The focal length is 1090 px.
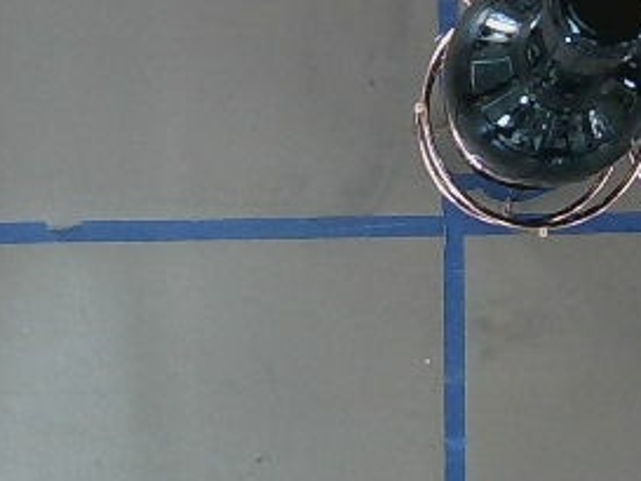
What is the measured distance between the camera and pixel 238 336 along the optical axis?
1.704ft

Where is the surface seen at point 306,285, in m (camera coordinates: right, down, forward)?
(-0.006, 0.021, 0.516)

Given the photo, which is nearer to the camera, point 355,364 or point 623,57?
point 623,57

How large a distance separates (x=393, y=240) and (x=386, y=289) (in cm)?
2.4

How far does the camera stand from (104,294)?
0.524 metres

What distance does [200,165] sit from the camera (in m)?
0.517

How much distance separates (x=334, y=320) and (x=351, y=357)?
1.9cm

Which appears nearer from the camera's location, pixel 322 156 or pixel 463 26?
pixel 463 26

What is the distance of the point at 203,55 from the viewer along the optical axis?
51.5cm

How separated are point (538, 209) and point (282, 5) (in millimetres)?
153

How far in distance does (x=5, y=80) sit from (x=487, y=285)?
0.800ft

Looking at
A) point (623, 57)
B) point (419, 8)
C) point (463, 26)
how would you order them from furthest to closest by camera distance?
point (419, 8), point (463, 26), point (623, 57)

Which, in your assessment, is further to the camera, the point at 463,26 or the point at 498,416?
the point at 498,416

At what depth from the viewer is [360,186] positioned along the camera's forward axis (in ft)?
1.678

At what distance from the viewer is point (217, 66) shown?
514 millimetres

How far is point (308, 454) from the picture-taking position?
51.9cm

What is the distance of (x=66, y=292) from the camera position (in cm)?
52.5

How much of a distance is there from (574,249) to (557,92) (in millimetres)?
193

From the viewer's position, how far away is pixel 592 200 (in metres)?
0.494

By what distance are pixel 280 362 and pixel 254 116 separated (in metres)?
0.117

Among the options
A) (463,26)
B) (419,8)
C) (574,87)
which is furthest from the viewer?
(419,8)

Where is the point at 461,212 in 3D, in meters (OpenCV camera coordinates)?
(0.066, -0.013, 0.507)

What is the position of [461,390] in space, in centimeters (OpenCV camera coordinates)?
(6.7, 7.1, 51.2)
